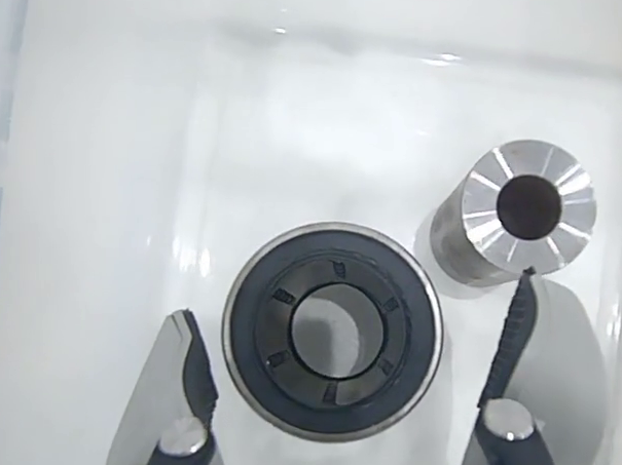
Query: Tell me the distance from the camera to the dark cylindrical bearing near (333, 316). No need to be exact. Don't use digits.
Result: Twelve centimetres.
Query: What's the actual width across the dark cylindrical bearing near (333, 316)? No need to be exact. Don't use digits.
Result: Five centimetres.
